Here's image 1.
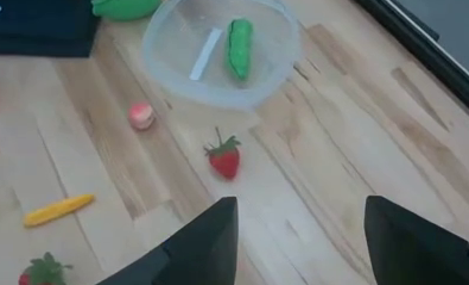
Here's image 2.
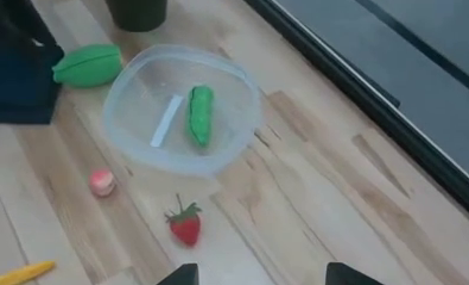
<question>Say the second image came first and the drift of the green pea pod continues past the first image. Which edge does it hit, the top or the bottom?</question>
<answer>The top.</answer>
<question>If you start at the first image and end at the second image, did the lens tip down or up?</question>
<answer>Up.</answer>
